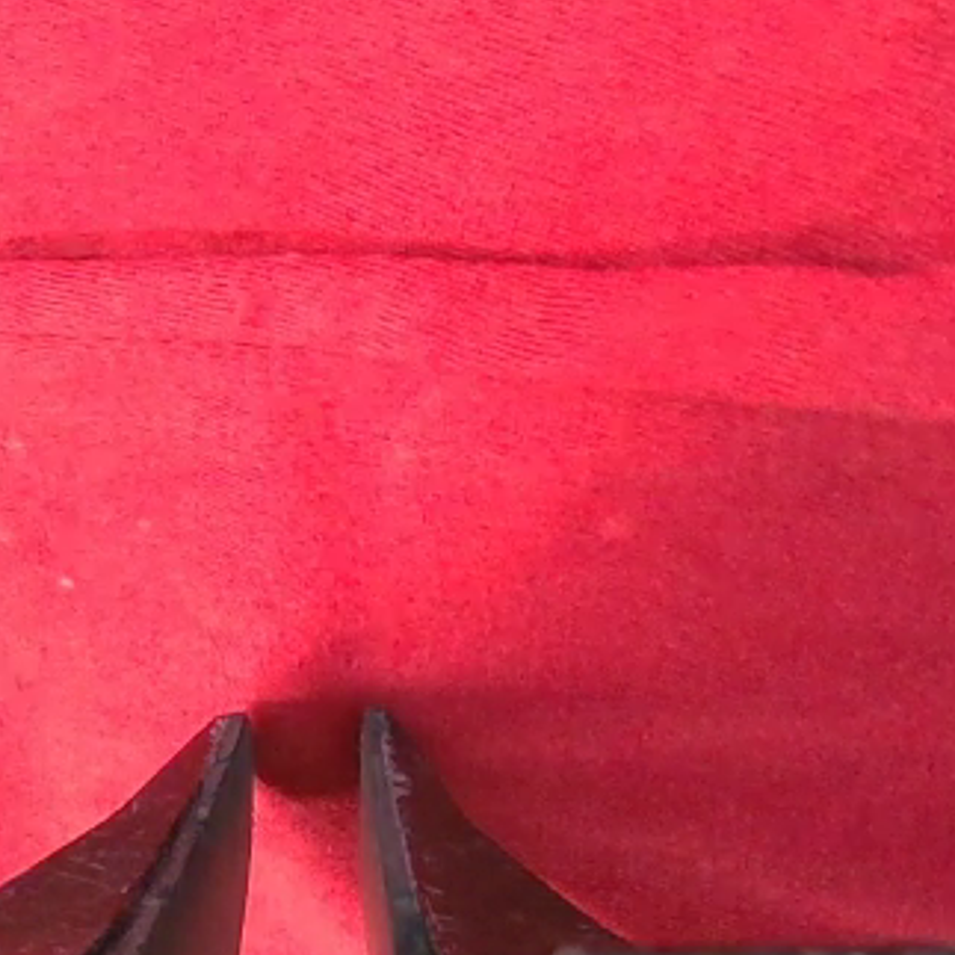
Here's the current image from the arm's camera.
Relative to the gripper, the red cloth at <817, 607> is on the right.
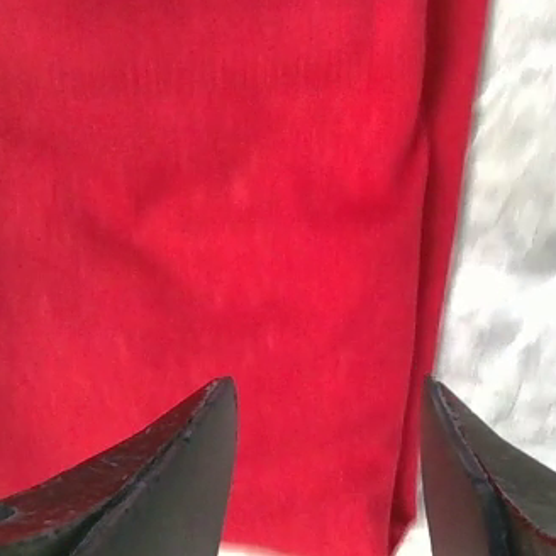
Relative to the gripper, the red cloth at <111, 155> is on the left.
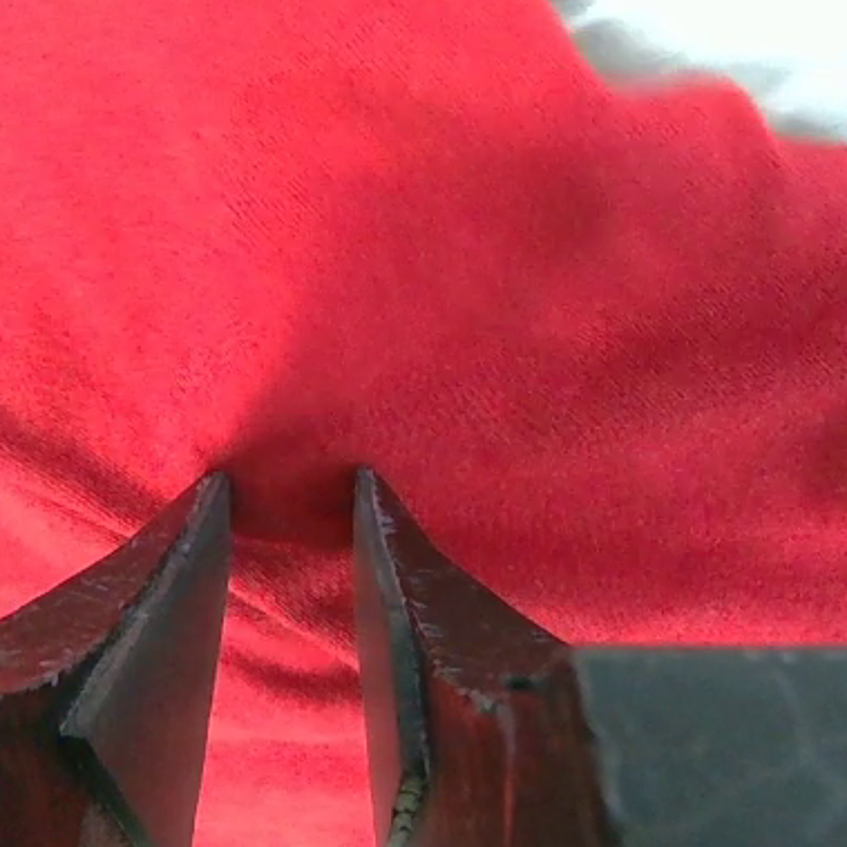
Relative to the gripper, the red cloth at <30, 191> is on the left.
